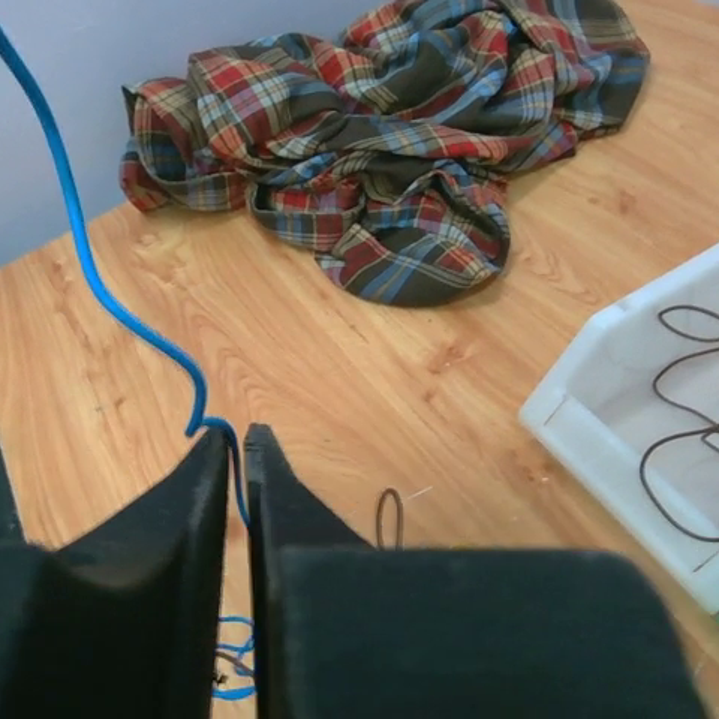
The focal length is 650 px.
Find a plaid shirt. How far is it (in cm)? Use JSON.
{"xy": [363, 135], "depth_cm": 44.8}
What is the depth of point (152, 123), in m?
0.501
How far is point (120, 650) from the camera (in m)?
0.049
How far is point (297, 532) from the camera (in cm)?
8.3
